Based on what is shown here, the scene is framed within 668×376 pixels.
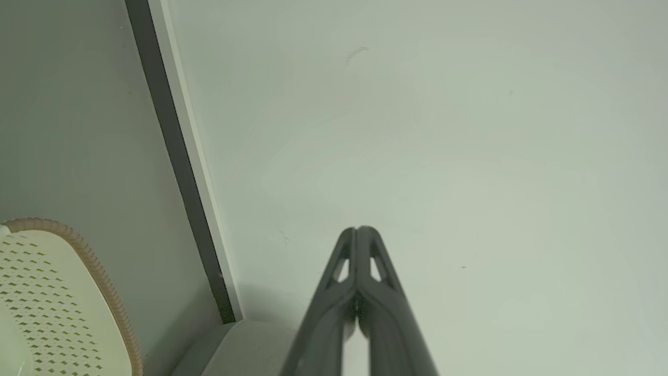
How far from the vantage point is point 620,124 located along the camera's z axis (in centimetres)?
45.8

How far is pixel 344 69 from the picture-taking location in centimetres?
53.0

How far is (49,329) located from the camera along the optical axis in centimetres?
41.8

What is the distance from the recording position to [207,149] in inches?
25.52

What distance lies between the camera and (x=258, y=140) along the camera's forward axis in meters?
0.62

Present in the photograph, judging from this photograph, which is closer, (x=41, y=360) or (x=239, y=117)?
(x=41, y=360)

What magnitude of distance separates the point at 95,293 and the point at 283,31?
0.42 metres

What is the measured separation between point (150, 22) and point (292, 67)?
0.22m

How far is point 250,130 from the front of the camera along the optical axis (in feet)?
2.03

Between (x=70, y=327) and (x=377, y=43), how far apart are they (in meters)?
0.54

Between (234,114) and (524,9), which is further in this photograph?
(234,114)

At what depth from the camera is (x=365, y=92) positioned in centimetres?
54.4

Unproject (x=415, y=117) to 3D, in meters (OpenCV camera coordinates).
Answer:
(0.129, -0.111, 0.539)

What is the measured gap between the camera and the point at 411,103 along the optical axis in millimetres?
536

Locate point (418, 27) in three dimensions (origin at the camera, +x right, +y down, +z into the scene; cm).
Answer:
(11.8, -22.2, 47.7)

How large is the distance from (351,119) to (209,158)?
0.28m

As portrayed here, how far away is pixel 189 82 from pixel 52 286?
35.5 cm

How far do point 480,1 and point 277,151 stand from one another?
38.6 centimetres

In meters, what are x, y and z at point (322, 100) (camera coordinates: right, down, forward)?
(-0.017, -0.141, 0.565)

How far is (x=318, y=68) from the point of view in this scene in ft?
1.76
